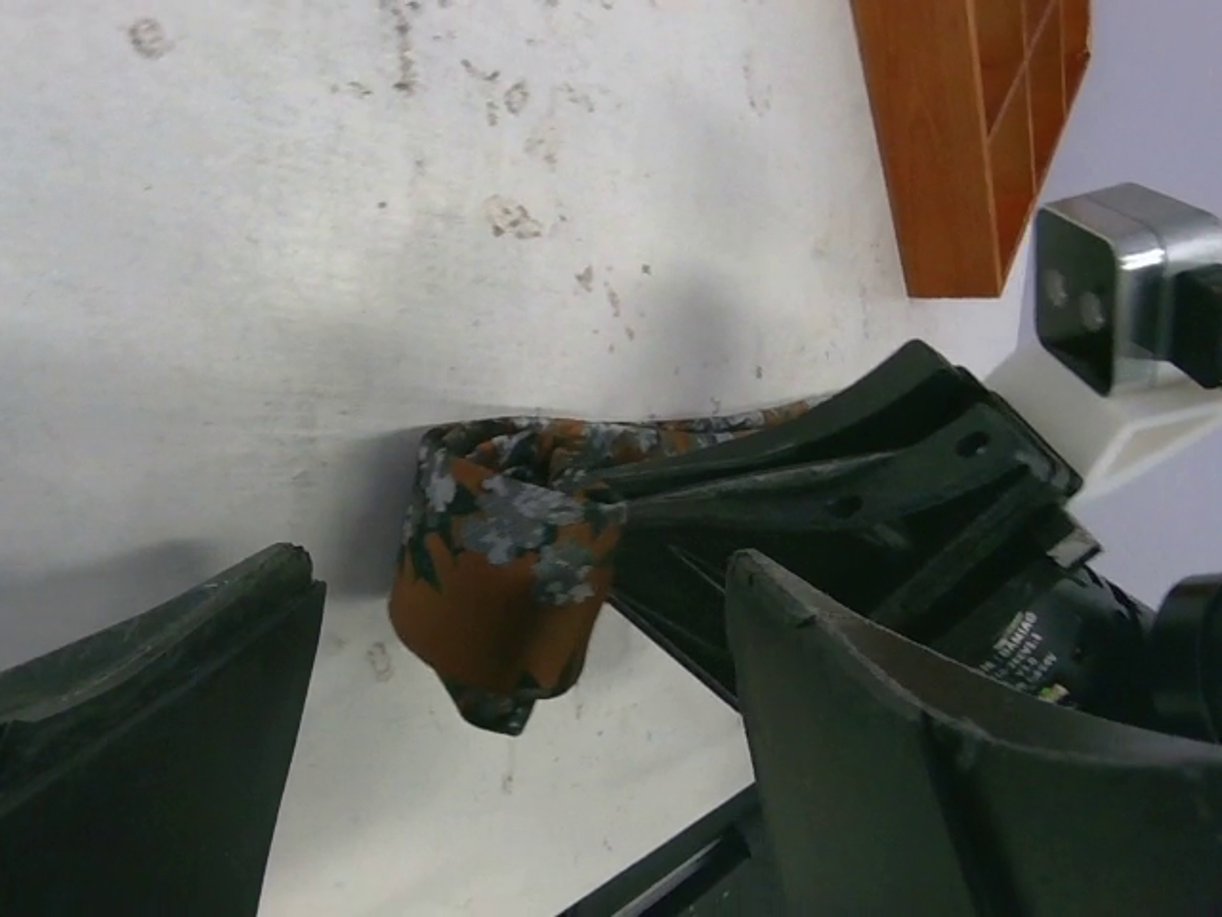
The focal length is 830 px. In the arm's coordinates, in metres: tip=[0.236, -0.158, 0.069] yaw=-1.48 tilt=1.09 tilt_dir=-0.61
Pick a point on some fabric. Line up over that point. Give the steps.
Fabric: pixel (512, 520)
Spot straight below the gripper: (443, 546)
Gap right in the image ≈ 0.009 m
Gap up in the image ≈ 0.005 m
Image right, in the arm's axes = (cos(yaw), sin(yaw)) = (cos(-1.48), sin(-1.48)) = (0.091, -0.996)
Image up, in the arm's axes = (-sin(yaw), cos(yaw)) = (0.996, 0.091)
Move = gap right × image right + gap up × image up = 0.009 × (0.091, -0.996) + 0.005 × (0.996, 0.091) = (0.006, -0.009) m
New position = tip + move = (0.236, -0.158) + (0.006, -0.009) = (0.242, -0.167) m
Distance to move = √(0.006² + (-0.009)²) = 0.011 m
Lined up before the move (within 0.02 m)? 0.011 < 0.02, so yes
